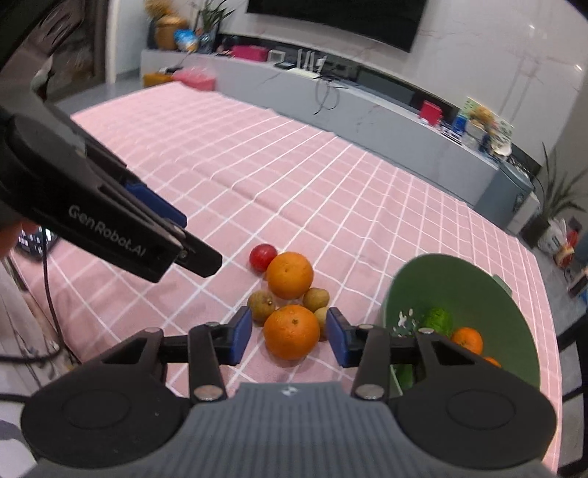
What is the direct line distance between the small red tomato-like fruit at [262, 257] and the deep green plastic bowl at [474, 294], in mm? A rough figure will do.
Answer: Best guess: 228 mm.
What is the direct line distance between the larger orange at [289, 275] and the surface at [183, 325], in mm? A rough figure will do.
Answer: Best guess: 105 mm.
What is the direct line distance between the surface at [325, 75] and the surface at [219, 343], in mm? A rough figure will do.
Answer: Best guess: 1905 mm.
